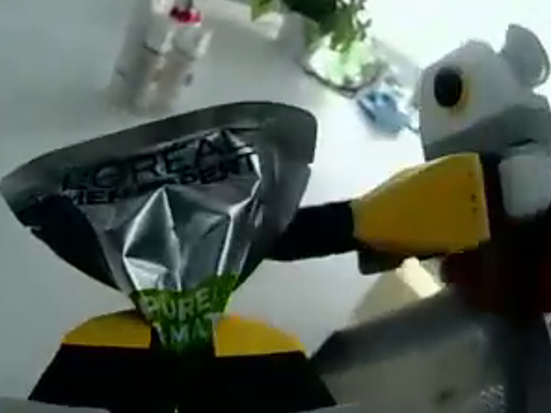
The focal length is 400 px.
1. Looking at this photo, what's the depth of the spot at pixel (309,39) (meters)?
Approximately 1.063 m.
2. Looking at this photo, what's the depth of the spot at pixel (483,133) (meters)?
Approximately 0.173 m.
3. Looking at this photo, what's the depth of the potted plant at (321,4) (meters)?
Approximately 1.050 m.
4. Looking at this photo, what's the depth of the spot at pixel (432,54) (meters)?
Approximately 2.246 m.
